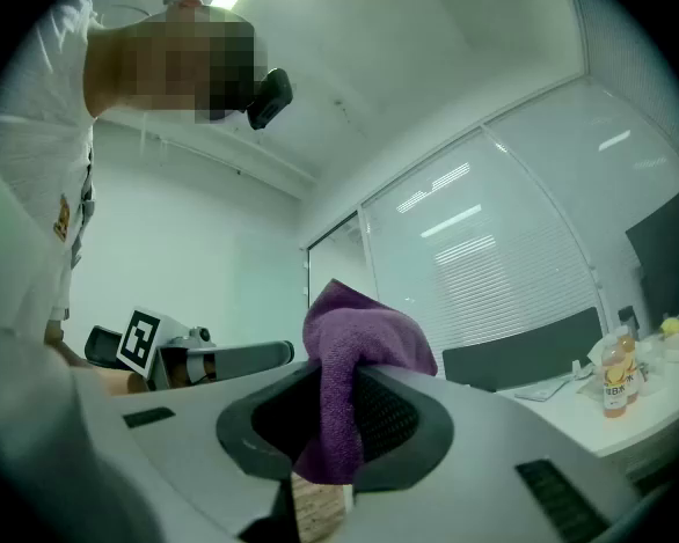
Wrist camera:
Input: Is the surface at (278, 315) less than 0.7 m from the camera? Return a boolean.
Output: False
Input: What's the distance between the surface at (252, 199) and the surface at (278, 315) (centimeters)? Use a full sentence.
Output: The Euclidean distance from the surface at (252, 199) to the surface at (278, 315) measures 156.3 cm.
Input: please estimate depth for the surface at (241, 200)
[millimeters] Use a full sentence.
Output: From where the picture was taken, the surface at (241, 200) is about 1991 mm away.
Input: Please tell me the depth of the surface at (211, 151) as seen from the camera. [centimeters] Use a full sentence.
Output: The surface at (211, 151) is at a depth of 183.1 cm.
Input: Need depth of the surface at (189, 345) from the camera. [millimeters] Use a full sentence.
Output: The surface at (189, 345) sits 134 mm from the camera.
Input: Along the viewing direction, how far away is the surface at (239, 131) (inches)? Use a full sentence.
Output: In camera coordinates, the surface at (239, 131) has a depth of 72.5 in.
